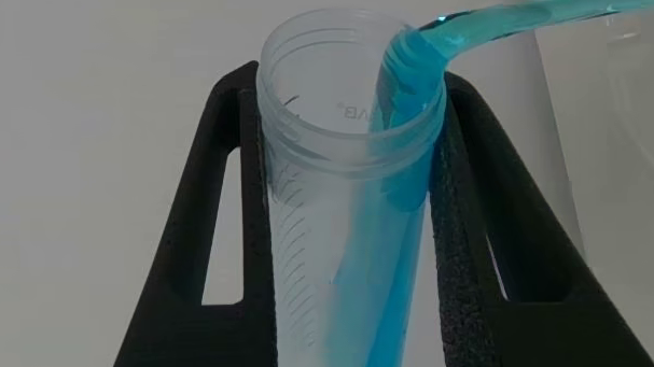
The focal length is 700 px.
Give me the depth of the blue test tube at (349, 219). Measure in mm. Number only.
120
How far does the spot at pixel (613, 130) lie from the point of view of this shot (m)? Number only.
0.373
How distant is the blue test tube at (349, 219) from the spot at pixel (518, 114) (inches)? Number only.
12.1
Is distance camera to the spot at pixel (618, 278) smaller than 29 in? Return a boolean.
true
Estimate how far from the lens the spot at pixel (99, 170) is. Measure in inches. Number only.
14.4
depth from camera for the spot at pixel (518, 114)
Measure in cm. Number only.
40.5
